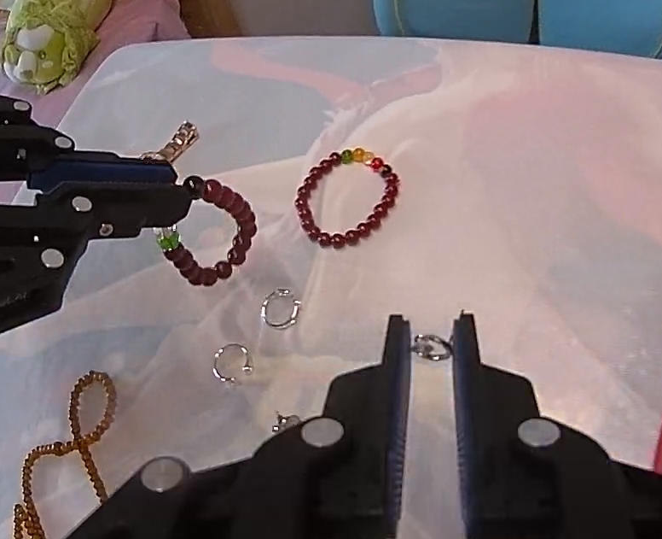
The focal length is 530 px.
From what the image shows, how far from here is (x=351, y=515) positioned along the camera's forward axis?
6.7 cm

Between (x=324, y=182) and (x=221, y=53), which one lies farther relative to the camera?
(x=221, y=53)

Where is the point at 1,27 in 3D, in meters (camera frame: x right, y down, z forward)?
(-0.913, -0.576, 1.082)

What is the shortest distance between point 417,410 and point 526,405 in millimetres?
162

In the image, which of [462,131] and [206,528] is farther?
[462,131]

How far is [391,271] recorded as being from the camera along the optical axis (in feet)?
0.903

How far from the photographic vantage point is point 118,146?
37.9 centimetres

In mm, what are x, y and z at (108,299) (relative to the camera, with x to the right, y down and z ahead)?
(-141, 22, 311)

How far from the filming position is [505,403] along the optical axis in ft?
0.272

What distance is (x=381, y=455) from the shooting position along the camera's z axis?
0.077 meters

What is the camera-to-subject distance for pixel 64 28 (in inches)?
29.99

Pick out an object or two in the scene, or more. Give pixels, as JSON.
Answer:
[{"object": "silver ring", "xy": [430, 346]}, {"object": "amber bead necklace", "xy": [58, 469]}]

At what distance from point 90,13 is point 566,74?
86.9 centimetres

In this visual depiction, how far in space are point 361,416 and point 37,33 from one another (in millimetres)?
933

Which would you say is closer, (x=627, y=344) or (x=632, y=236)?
(x=627, y=344)

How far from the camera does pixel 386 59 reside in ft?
1.166

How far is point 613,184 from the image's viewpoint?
265 millimetres

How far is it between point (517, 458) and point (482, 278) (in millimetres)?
198
